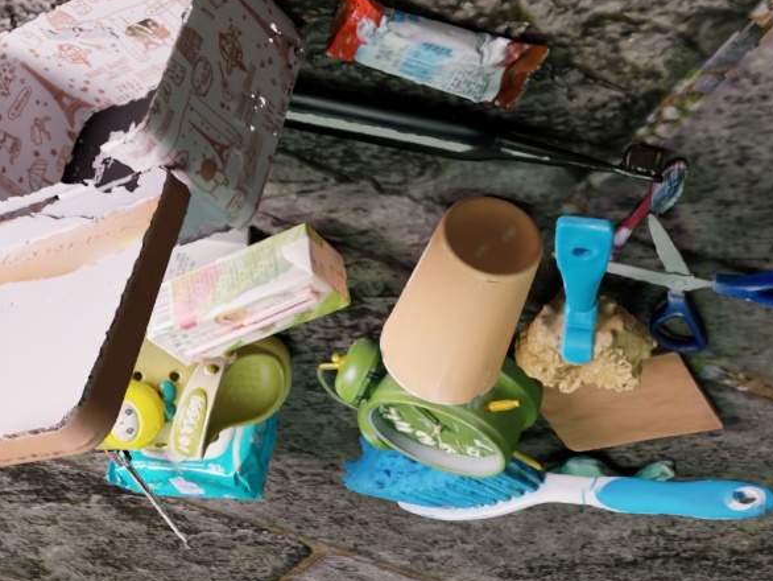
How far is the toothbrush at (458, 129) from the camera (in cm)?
62.8
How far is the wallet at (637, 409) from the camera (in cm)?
82.7
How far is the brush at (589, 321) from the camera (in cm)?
65.3
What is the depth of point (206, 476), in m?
0.922
